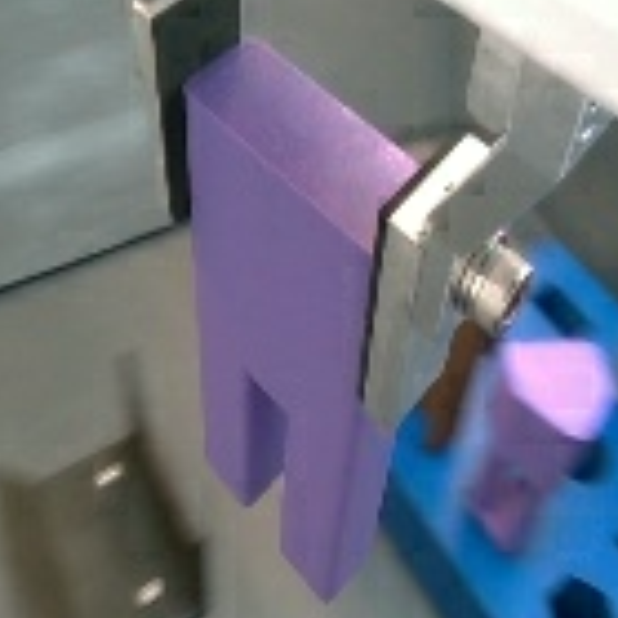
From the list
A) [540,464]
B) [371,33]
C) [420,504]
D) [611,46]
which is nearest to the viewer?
[611,46]

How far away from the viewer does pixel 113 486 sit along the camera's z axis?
0.476m

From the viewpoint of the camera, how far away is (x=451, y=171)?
0.374 ft

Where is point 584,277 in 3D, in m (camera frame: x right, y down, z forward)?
(0.220, -0.017, 0.575)

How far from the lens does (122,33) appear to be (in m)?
0.613

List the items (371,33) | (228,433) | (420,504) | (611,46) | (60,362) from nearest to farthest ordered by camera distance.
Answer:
(611,46), (228,433), (420,504), (60,362), (371,33)

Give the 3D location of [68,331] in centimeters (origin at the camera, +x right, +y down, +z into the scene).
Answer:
(-19.6, 1.3, 55.5)

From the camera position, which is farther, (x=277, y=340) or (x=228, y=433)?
(x=228, y=433)

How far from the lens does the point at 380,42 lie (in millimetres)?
723

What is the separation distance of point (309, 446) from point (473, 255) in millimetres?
68

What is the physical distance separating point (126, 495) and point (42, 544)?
63 mm

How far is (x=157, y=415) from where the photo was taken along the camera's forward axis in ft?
1.708

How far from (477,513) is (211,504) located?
182mm

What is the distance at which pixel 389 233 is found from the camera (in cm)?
11.4

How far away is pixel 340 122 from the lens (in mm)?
136

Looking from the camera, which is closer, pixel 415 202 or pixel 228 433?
pixel 415 202

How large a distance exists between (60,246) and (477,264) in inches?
21.06

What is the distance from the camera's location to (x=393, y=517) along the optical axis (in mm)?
473

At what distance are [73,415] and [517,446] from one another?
32.0 centimetres

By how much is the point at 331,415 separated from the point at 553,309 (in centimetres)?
46.8

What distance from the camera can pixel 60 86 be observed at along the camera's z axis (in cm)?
59.0

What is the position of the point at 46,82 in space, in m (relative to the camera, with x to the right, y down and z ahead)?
(-0.221, -0.143, 0.586)

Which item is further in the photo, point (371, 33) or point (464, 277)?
point (371, 33)
